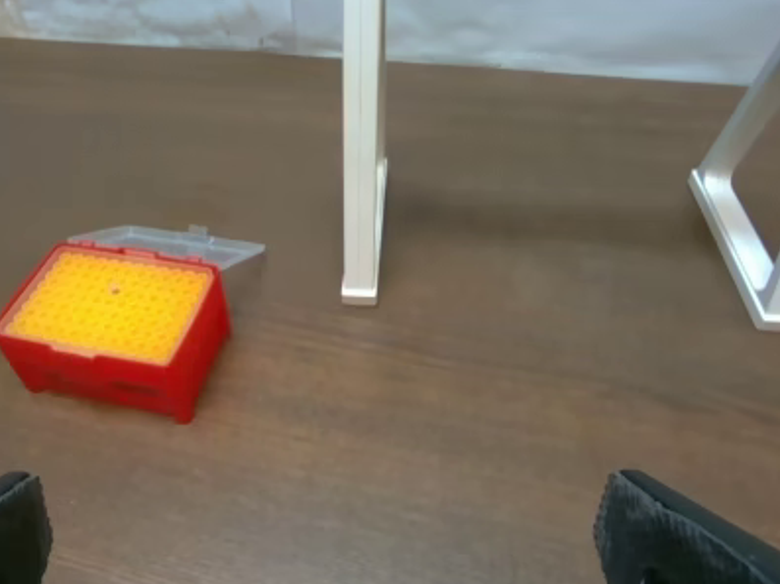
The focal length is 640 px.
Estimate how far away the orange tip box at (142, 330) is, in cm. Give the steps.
Real span ~ 13.3 cm
Edge pixels: (12, 303), (220, 347)
Apparent span = sqrt((220 - 12)**2 + (347 - 303)**2) = 213 px
Distance = focal length * real span / apparent span = 640 * 13.3 / 213 = 40.0 cm
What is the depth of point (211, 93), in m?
0.693
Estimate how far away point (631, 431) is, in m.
0.382
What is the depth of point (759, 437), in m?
0.375
